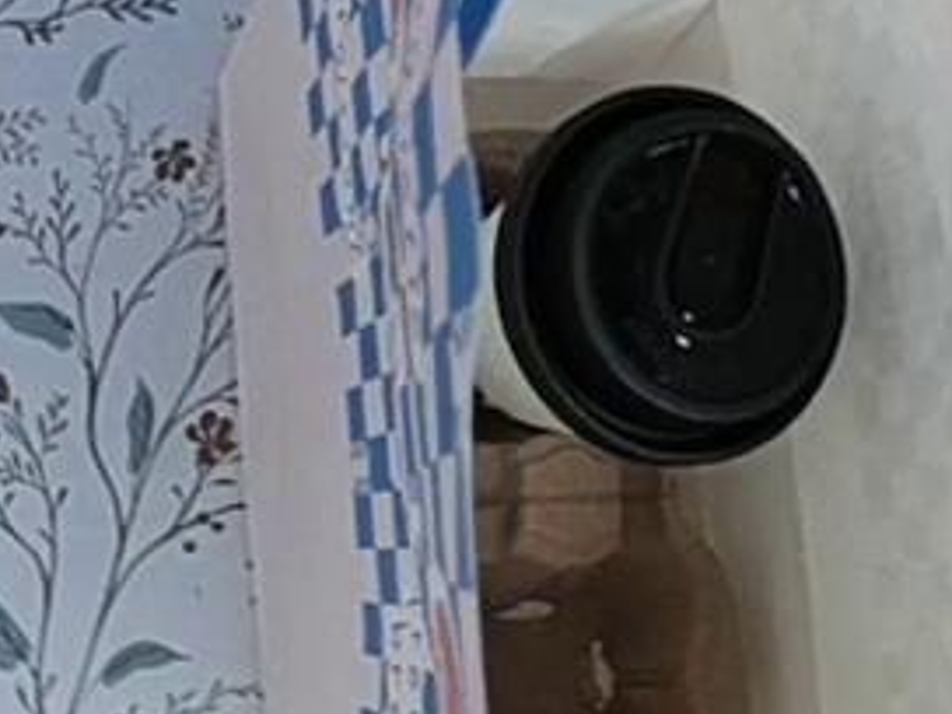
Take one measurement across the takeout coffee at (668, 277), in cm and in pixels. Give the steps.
True size ~ 8.6 cm
Endpoints: (668, 85), (668, 463)
Apparent size = 463 - 85 = 378 px
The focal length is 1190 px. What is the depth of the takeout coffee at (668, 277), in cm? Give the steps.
Distance from the camera = focal length * true size / apparent size = 1190 * 8.6 / 378 = 27.1 cm
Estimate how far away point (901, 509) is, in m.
0.28
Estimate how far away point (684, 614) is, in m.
0.33
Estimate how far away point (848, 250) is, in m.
0.30
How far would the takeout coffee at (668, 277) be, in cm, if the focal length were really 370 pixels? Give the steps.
Distance from the camera = focal length * true size / apparent size = 370 * 8.6 / 378 = 8.4 cm
